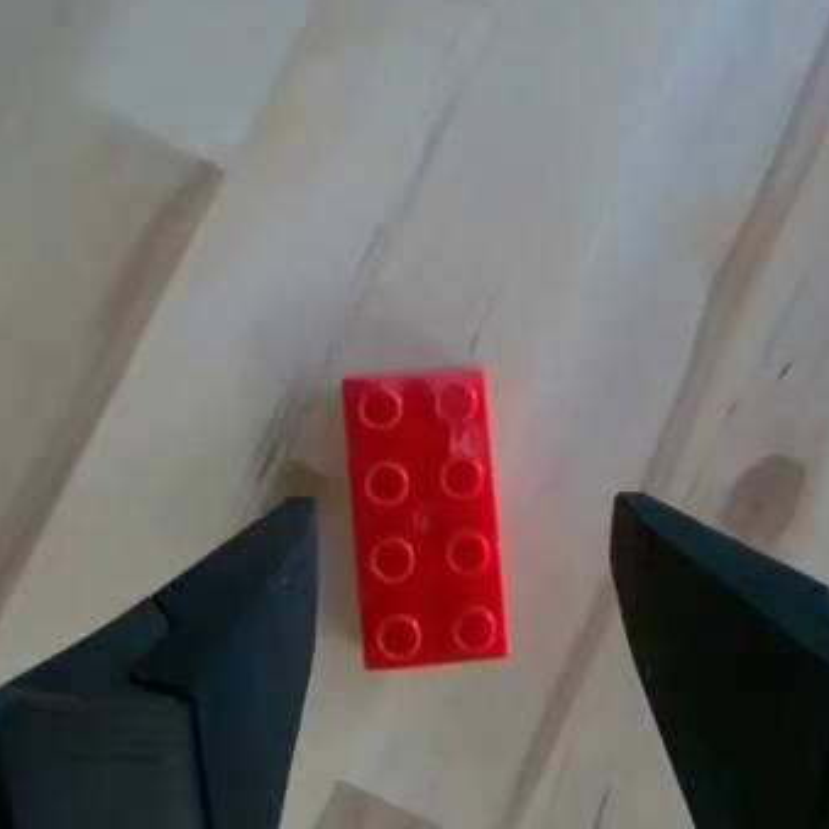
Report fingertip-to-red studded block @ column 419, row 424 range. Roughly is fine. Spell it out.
Seven centimetres
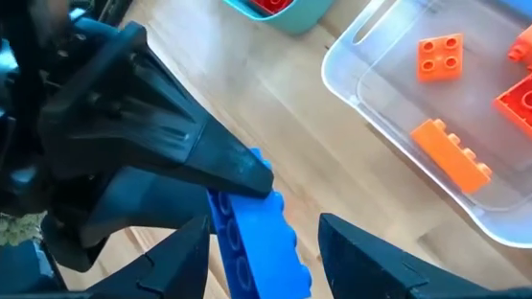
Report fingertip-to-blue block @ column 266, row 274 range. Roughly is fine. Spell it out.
Two centimetres
